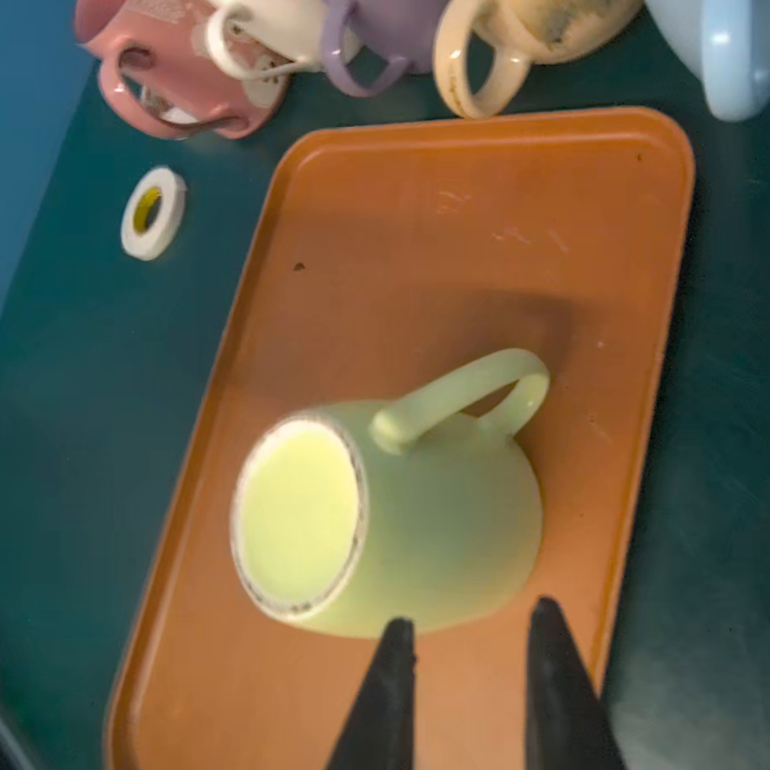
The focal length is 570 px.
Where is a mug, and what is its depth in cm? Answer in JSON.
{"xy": [389, 507], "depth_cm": 17.6}
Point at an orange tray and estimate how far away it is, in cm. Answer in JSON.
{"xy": [445, 241], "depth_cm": 30.9}
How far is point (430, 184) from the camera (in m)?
0.326
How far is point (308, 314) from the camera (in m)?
0.353
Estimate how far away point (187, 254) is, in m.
0.448
